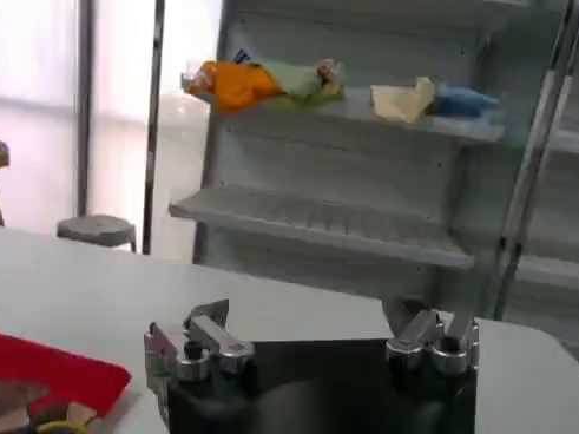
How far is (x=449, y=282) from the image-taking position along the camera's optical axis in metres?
1.359

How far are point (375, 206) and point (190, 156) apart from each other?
0.836m

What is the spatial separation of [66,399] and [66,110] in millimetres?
1874

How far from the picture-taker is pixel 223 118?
147.6 cm

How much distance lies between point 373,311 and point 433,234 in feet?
2.729

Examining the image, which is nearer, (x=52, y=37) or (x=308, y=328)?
(x=308, y=328)

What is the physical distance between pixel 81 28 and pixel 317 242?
145.0cm

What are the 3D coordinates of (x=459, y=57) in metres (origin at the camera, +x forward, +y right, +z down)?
(1.331, 0.585, -0.548)

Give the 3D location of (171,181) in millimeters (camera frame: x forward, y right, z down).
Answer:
(1762, -526, -159)

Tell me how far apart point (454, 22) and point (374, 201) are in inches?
25.20

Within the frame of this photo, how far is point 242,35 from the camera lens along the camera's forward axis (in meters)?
1.424

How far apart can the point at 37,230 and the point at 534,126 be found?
2169 millimetres

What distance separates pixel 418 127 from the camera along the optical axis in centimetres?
103.1

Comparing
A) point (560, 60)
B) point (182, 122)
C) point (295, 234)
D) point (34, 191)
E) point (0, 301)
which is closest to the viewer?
point (0, 301)

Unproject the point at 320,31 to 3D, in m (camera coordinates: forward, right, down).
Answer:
(1.381, 0.109, -0.652)

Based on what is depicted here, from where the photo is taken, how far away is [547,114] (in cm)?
88.7

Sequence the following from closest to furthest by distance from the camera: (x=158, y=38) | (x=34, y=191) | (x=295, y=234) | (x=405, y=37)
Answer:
(x=158, y=38) < (x=295, y=234) < (x=405, y=37) < (x=34, y=191)

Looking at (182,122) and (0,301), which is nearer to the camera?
(0,301)

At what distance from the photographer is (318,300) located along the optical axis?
0.561 m

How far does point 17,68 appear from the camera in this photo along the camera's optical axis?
1838 mm

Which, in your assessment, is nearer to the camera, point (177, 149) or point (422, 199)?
point (422, 199)

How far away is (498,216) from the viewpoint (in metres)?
1.009

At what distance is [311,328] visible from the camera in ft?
1.573
